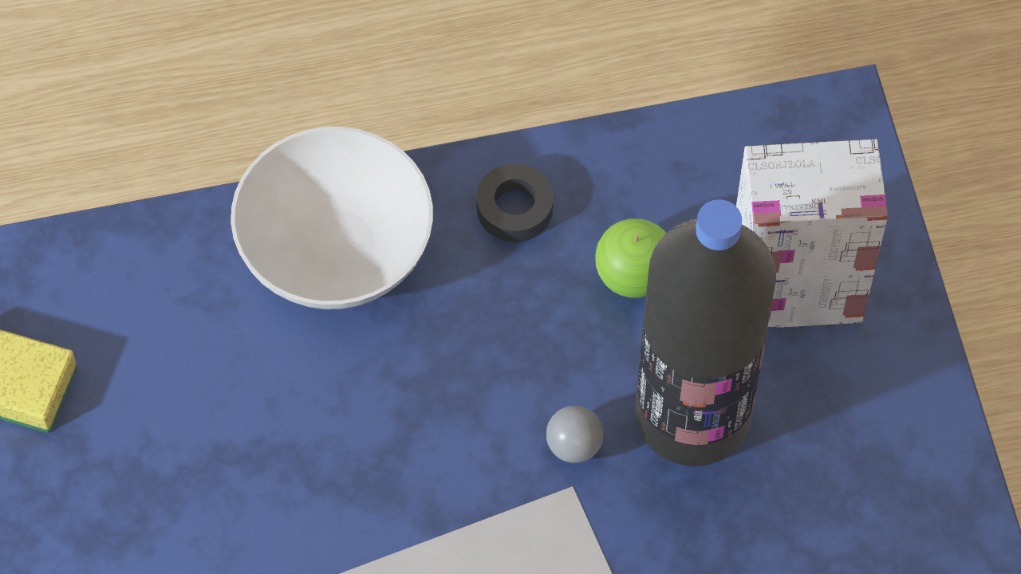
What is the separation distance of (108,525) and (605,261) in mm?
423

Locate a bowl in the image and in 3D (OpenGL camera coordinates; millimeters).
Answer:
[332, 217], at (-139, 54, -2375)

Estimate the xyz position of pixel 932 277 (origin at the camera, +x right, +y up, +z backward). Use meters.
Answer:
(0.327, 0.008, -2.357)

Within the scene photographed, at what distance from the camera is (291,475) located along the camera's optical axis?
2.28 meters

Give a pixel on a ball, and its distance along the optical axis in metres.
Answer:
(574,434), 2.251 metres

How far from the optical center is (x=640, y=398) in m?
2.25

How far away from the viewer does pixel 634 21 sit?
3.25 meters

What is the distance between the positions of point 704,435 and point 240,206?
40.2 cm

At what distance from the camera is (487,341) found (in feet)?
7.65

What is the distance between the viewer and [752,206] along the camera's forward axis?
7.175ft

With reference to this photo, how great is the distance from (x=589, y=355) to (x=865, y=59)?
1.00m

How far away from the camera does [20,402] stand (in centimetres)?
227.4

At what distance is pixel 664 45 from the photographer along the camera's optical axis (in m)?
3.23

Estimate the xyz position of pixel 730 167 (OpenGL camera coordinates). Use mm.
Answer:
(173, 95, -2401)

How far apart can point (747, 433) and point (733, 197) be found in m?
0.20

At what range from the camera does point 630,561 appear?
2250 millimetres

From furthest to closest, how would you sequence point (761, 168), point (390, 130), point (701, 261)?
point (390, 130), point (761, 168), point (701, 261)

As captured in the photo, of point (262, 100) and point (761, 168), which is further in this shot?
point (262, 100)

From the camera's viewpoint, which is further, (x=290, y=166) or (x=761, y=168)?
(x=290, y=166)
